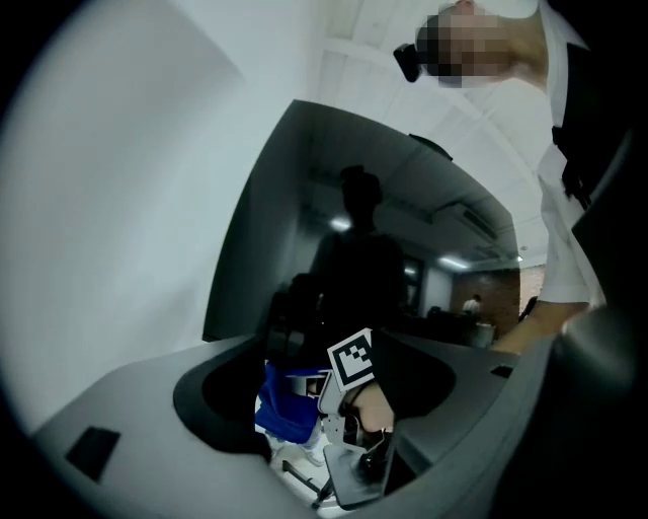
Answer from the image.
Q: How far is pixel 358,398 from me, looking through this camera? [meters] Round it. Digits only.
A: 0.15
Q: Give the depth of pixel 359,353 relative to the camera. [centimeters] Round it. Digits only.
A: 18
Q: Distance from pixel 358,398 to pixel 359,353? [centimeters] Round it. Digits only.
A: 6
